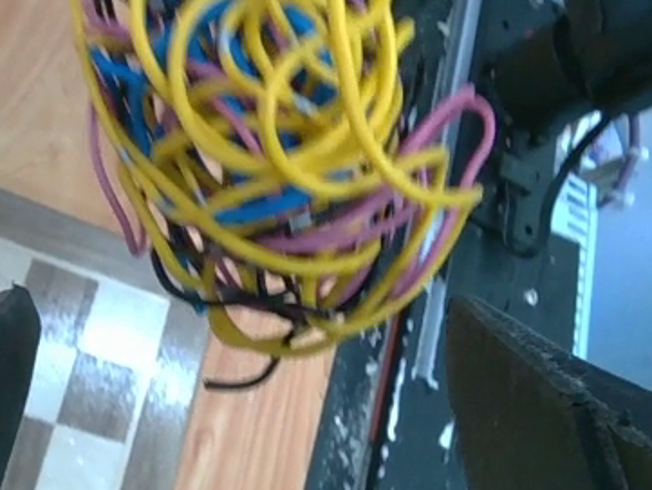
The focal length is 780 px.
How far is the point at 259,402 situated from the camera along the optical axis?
0.381 meters

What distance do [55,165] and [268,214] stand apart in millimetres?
287

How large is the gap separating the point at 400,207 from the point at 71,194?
0.283 meters

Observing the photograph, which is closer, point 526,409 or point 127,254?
point 526,409

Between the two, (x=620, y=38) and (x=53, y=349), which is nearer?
(x=53, y=349)

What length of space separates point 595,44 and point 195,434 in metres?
0.285

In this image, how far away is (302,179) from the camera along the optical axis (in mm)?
92

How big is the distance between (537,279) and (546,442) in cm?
40.4

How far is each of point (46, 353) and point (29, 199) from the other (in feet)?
0.215

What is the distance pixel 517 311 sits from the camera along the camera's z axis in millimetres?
476

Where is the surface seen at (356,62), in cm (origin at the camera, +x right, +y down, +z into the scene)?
(0.4, -2.3, 9.9)

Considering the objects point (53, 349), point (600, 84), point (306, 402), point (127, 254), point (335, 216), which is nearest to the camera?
point (335, 216)

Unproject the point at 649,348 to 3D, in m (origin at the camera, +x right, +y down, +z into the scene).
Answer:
(0.208, 0.066, 0.532)

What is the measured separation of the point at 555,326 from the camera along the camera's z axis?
0.491 m

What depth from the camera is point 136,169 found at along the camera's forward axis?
10.4 cm

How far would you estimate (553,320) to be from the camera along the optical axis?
491mm

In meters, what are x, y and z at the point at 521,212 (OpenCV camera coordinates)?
(0.118, -0.020, 0.495)

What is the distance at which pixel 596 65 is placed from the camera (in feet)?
1.394

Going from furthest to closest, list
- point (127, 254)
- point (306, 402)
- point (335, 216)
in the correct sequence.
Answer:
point (306, 402) > point (127, 254) > point (335, 216)

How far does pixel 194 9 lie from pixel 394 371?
35.2 cm

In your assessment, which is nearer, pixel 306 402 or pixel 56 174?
pixel 56 174

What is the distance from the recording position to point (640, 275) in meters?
0.549

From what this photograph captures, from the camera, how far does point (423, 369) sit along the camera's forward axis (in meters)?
0.434
